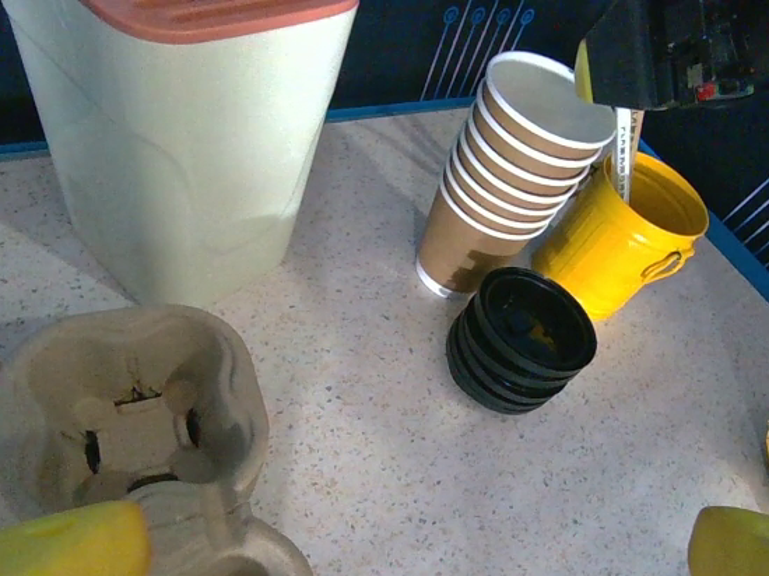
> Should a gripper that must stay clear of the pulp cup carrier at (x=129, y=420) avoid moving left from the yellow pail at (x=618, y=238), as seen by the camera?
yes
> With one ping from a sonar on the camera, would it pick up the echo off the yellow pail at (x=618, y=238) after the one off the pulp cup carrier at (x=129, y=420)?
yes
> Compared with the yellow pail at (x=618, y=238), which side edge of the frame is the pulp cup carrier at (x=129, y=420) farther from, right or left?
right
